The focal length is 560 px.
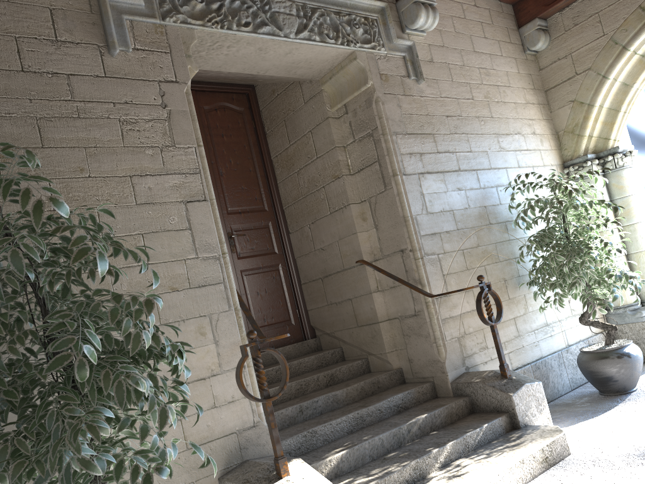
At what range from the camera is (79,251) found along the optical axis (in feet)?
4.73

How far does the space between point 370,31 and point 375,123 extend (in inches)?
23.5

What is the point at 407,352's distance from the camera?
3.64 metres

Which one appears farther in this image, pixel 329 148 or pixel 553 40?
pixel 553 40

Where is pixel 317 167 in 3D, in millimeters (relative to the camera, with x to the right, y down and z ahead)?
(-38, -717, 3975)

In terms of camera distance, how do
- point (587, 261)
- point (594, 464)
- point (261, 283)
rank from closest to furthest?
point (594, 464) < point (587, 261) < point (261, 283)

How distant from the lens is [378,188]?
365 centimetres

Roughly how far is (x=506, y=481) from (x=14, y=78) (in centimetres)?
272

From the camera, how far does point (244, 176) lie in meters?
4.27

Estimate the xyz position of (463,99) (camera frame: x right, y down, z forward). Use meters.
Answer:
(1.03, -1.23, 4.08)

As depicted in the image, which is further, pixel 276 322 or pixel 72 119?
pixel 276 322

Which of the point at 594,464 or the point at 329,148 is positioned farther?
the point at 329,148

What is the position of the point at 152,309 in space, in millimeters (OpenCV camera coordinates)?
(-466, 114, 1527)

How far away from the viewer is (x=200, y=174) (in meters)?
2.70

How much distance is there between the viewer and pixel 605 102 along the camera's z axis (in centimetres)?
449

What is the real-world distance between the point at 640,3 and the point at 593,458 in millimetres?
3380

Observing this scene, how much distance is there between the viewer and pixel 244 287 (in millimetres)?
4067

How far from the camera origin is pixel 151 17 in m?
2.69

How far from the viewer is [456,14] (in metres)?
4.26

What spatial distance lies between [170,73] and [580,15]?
137 inches

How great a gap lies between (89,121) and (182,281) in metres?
0.80

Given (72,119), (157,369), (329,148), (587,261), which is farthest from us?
(329,148)

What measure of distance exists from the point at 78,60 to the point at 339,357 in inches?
99.4
